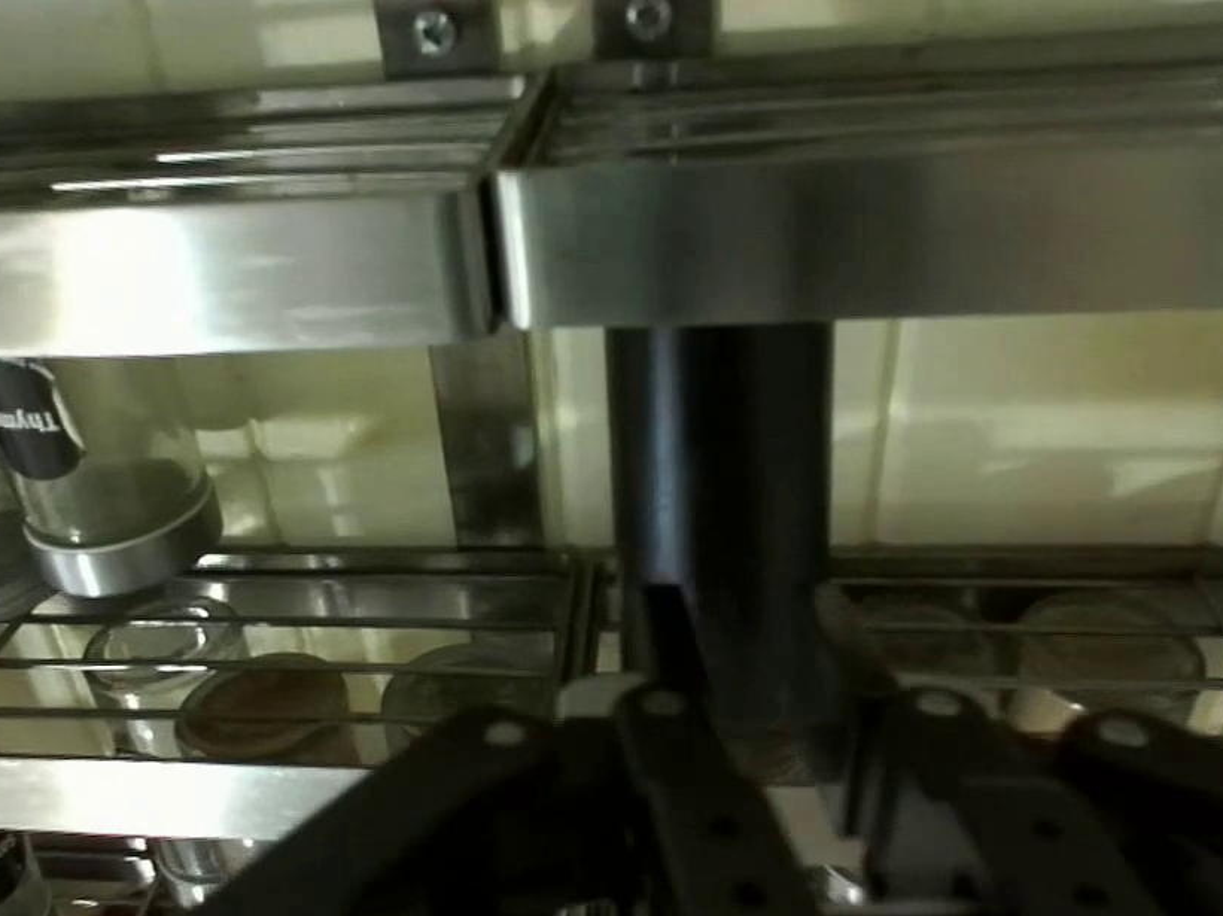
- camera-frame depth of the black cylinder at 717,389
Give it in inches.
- 7.1 in
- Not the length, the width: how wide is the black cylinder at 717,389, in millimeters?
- 38 mm
